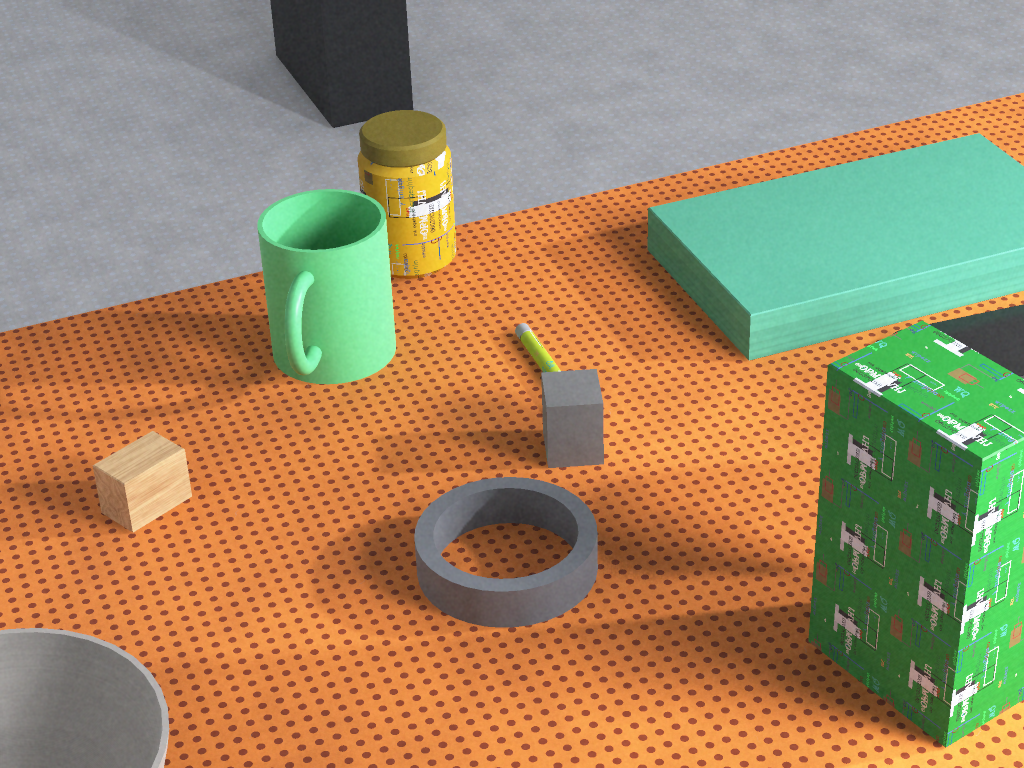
Operator: Could you check which is nearer to the camera, the mug at (328, 287) or the box at (923, 529)? Reply in plain English.
Robot: When the mug at (328, 287) and the box at (923, 529) are compared by distance to the camera, the closer is the box.
Operator: Estimate the true distance between the spot at (240, 542) and the box at (923, 529). Reply in plain English.
Robot: The distance separating the spot at (240, 542) and the box at (923, 529) is roughly 38.2 cm.
Operator: Judging from the image, how far is the mug at (328, 287) from the spot at (892, 462)? Reply in plain English.
Robot: The spot at (892, 462) lies at a distance from the mug at (328, 287) of about 40.1 cm.
Operator: Does the block at (573, 418) lie beyond 80 cm of the camera? Write 1 for yes and 0 for no.
Robot: 1
Operator: How far back from the spot at (962, 574) is the spot at (679, 278) along the optical axis? Reply in plain English.
Robot: Seen from the camera, the spot at (679, 278) lies further off than the spot at (962, 574) by about 40.4 cm.
Operator: Tell me the distance from the viewpoint to the spot at (385, 10). Reply in plain English.
Robot: In camera coordinates, the spot at (385, 10) has a depth of 284.2 cm.
Operator: Report the depth value at the spot at (892, 462). Reply in plain English.
Robot: Measured from the camera, the spot at (892, 462) is 87.1 cm away.
